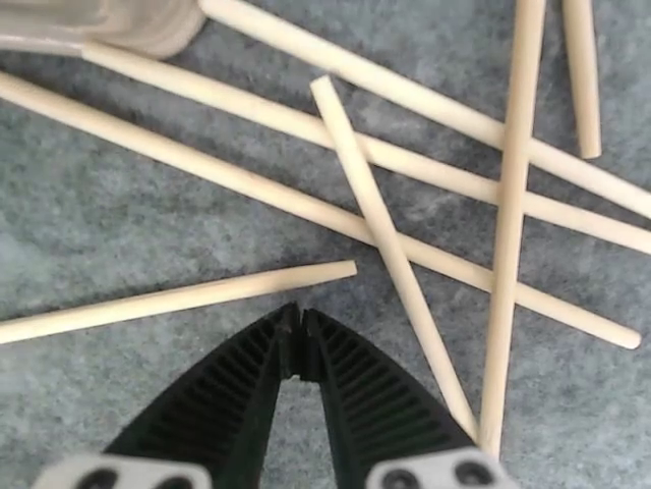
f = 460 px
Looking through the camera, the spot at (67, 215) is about 0.111 m away.
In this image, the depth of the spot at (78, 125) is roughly 0.105 m.
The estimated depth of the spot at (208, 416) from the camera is 0.084 m.
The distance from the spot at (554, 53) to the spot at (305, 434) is 0.119 m.
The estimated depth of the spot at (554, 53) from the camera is 0.112 m.
